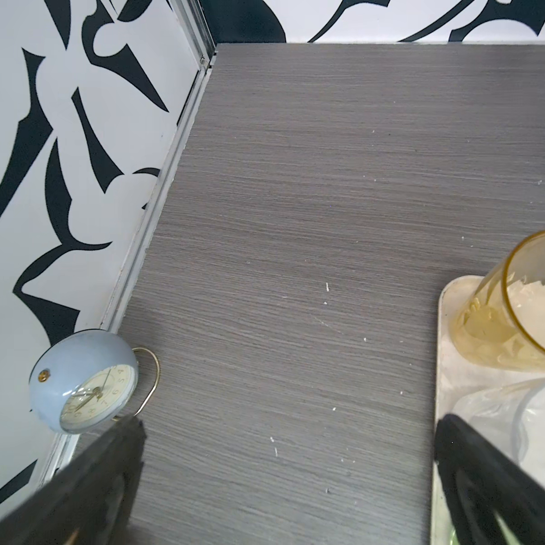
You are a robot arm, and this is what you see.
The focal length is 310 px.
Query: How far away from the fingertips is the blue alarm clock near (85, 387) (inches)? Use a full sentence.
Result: Measured from the fingertips, the blue alarm clock near (85, 387) is 9.9 inches away.
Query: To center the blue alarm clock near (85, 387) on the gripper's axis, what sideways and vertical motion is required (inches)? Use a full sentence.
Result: Aligning the claw with the blue alarm clock near (85, 387) in the tool frame takes 6.9 inches to the left and 4.9 inches down.
